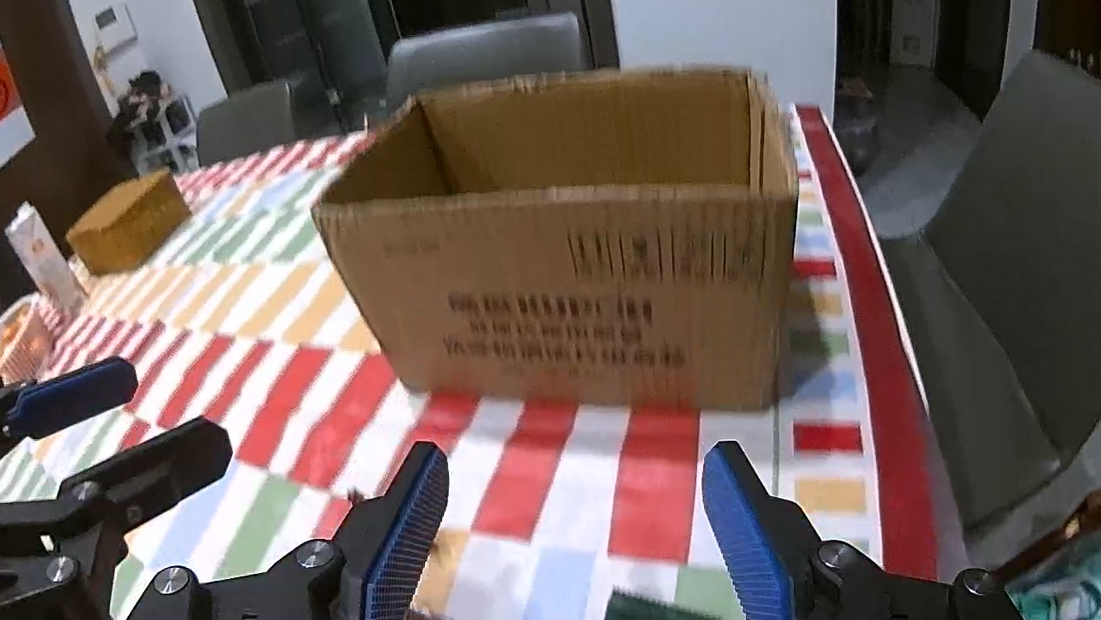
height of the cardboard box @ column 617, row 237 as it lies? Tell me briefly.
It stands 148 millimetres high.
